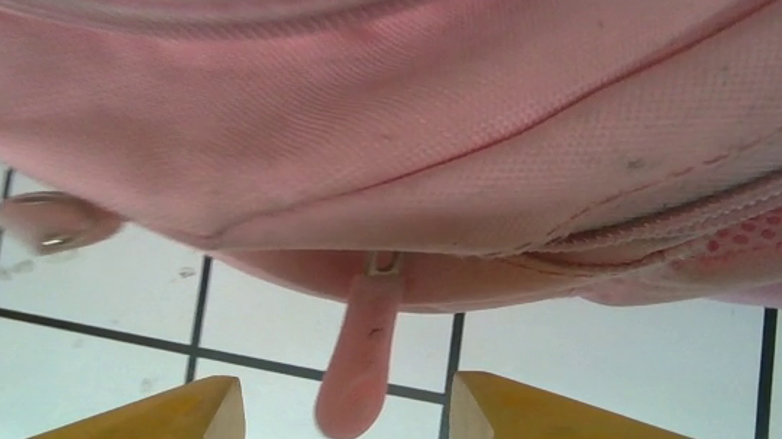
What's the left-right separation from the fingertips to the bag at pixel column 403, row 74? Use centimetres.
0.6 centimetres to the right
Based on the hand-eye camera, up or down to aim at the bag?
(A) down (B) up
B
